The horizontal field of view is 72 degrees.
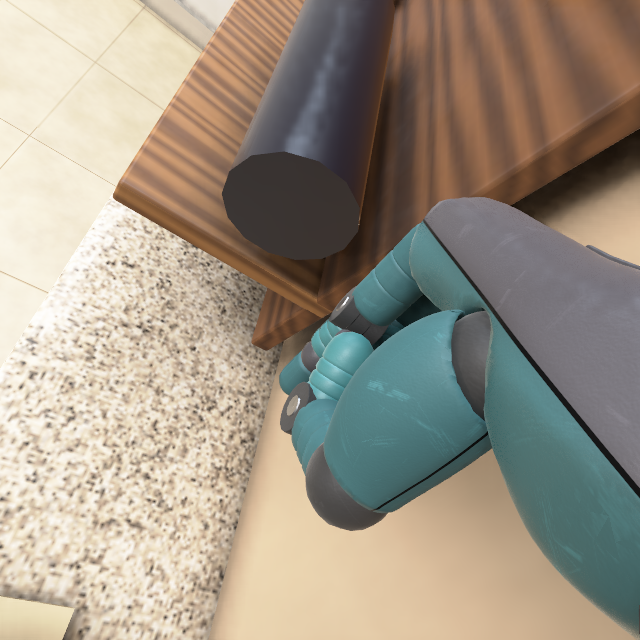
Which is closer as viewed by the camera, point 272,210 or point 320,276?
point 272,210

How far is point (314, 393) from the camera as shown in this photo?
135 millimetres

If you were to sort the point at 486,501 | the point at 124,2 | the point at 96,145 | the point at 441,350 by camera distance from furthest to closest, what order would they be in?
the point at 124,2, the point at 96,145, the point at 486,501, the point at 441,350

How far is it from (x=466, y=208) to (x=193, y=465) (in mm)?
347

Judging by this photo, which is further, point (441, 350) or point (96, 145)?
point (96, 145)

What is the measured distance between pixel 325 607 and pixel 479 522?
11.6cm

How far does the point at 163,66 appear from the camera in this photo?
179.8cm

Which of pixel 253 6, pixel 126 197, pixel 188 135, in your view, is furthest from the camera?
pixel 253 6

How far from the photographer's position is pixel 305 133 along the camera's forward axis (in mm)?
240

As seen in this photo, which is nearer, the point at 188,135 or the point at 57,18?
the point at 188,135

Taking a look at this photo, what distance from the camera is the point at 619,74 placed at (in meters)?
0.198

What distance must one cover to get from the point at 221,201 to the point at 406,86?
214 mm

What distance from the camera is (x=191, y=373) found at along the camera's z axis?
41.4 centimetres

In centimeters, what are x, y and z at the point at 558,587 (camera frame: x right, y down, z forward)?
(9.2, 10.3, 17.0)

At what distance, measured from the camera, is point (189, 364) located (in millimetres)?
416

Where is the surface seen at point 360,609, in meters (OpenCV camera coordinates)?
(0.022, 0.157, 0.240)

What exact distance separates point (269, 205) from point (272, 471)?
23.3cm

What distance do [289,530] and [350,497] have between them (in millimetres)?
255

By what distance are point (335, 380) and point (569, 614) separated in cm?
12.9

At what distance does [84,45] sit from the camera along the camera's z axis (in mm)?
1600

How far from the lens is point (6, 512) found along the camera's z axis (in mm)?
299

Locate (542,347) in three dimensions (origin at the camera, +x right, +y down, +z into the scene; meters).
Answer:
(0.033, 0.004, 0.065)

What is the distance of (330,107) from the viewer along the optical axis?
0.257 meters
